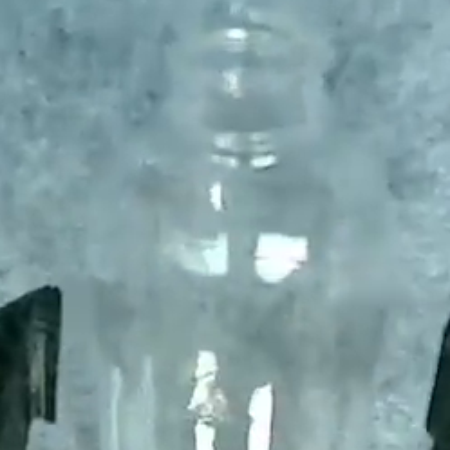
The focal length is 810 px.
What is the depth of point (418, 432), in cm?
15.3
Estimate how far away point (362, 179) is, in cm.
12.6
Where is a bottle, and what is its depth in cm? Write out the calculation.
Position in the image: (241, 313)
Endpoints: (100, 290), (389, 290)
Apparent span = 389 - 100 = 289 px
Physical span ≈ 5.0 cm
Depth = focal length * physical span / apparent span = 810 * 5.0 / 289 = 14.0 cm
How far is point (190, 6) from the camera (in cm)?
11.5
